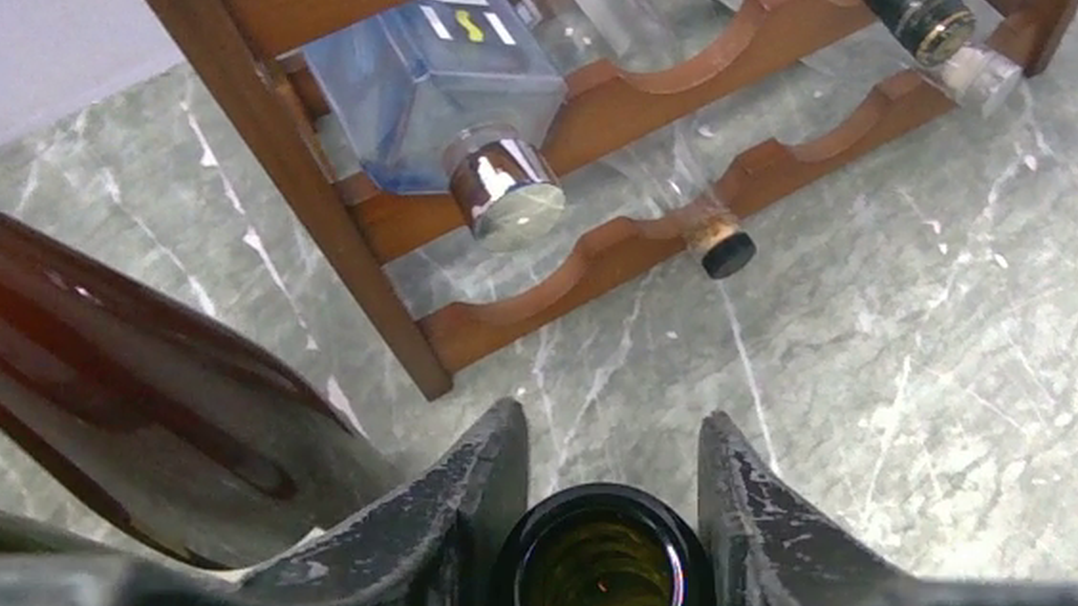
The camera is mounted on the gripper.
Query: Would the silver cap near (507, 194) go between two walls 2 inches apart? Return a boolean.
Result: True
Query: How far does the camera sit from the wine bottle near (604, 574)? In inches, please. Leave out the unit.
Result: 5
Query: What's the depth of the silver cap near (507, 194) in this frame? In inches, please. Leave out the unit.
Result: 10
